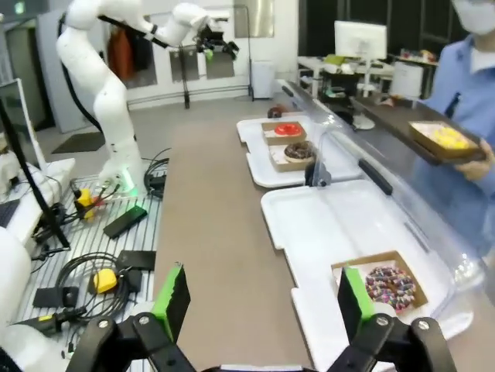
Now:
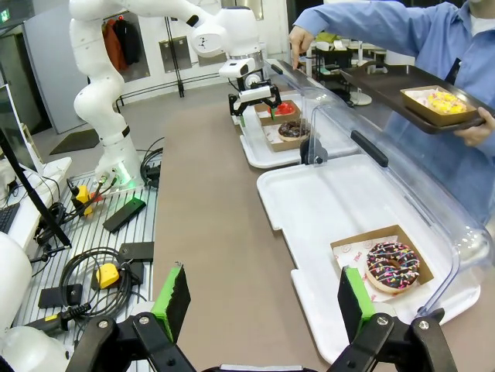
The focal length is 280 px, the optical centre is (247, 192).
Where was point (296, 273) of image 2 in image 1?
[296, 291]
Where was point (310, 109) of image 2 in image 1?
[319, 134]
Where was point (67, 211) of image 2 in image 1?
[68, 213]
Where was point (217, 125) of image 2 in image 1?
[224, 140]
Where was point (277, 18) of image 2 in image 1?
[287, 37]
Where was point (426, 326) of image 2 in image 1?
on the gripper
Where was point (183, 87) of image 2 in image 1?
[189, 99]
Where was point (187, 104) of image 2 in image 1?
[192, 116]
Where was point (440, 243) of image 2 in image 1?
[436, 270]
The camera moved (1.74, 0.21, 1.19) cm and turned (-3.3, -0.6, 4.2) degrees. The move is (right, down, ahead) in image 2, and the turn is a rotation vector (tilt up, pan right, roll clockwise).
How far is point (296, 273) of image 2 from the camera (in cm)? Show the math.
Same point in image 1: (296, 291)
Lens distortion: too large to triangulate
Estimated depth ~ 42.9 cm
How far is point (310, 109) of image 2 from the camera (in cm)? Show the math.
Same point in image 1: (319, 134)
Lens distortion: small
Without the rotation = (319, 134) rotated by (3.3, 0.6, -4.2) degrees = (318, 111)
Parallax in x = 318 - 310 = 8 px, too small to triangulate
Estimated depth ~ 59.8 cm
